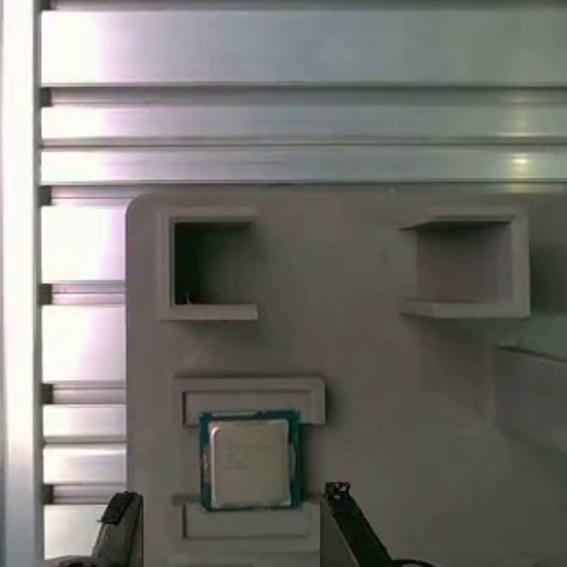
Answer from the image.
the cpu seen at (x=249, y=462) breadth: 1.5 inches
the slatted metal table seen at (x=384, y=35) depth estimate: 11.0 inches
